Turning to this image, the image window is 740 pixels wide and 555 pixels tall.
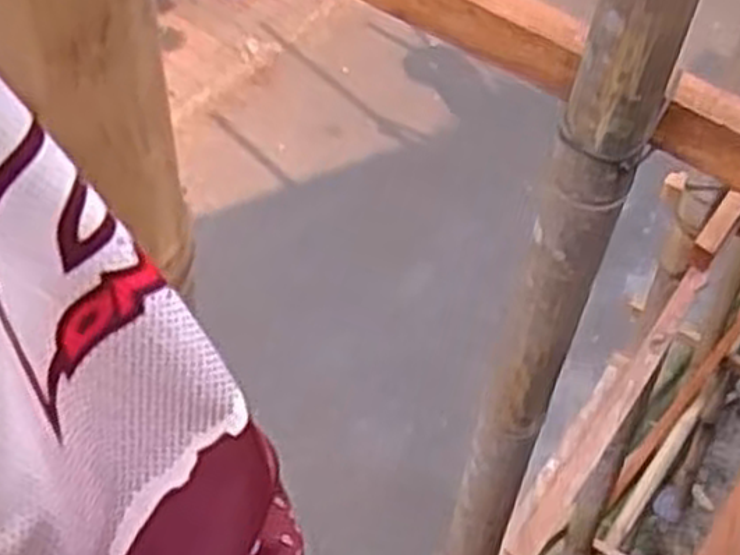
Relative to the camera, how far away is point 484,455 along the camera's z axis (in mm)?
1214

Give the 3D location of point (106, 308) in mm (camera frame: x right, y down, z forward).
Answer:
(-66, 8, 280)

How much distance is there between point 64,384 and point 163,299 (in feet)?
0.109

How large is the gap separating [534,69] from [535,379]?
33.2 centimetres

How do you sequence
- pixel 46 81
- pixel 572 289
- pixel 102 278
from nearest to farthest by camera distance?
1. pixel 46 81
2. pixel 102 278
3. pixel 572 289

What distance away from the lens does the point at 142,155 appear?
28.6 cm

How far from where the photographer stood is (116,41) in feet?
0.840

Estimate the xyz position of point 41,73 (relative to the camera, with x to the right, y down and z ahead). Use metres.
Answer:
(-0.073, -0.046, 0.247)

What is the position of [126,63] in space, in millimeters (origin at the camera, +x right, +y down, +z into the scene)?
(-58, -52, 262)

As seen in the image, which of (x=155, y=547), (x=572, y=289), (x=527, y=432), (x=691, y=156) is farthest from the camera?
(x=527, y=432)

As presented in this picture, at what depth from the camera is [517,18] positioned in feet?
2.911

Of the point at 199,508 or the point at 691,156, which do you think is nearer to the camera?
the point at 199,508

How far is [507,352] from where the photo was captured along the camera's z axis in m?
1.053

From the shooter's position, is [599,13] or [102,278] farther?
[599,13]

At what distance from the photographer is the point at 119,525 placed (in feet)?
1.023

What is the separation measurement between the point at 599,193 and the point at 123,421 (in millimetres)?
599

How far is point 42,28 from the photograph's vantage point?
23.8 centimetres

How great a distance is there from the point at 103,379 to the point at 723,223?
67.66 inches

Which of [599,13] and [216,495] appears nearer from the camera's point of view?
[216,495]

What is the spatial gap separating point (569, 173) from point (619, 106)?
0.093 m

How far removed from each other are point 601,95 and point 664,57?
0.067m

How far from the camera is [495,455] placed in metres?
1.204

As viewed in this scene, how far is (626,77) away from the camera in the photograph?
73.5 cm
